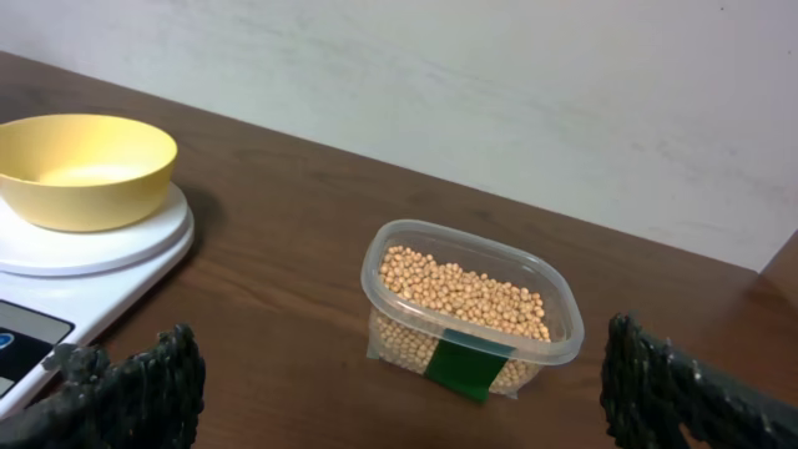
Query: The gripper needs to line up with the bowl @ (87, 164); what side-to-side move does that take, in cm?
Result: It's 25.4 cm to the left.
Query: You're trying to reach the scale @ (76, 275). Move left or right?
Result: I'm going with left.
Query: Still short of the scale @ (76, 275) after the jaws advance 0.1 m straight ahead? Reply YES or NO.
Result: YES
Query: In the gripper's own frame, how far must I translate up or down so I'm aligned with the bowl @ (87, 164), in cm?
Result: In the gripper's frame, the vertical correction needed to align with the bowl @ (87, 164) is 2.2 cm down.
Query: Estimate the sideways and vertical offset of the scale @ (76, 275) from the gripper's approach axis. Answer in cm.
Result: Shift 21.2 cm to the left and 7.1 cm down.
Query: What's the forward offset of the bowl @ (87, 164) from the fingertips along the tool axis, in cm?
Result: Roughly 24.5 cm.
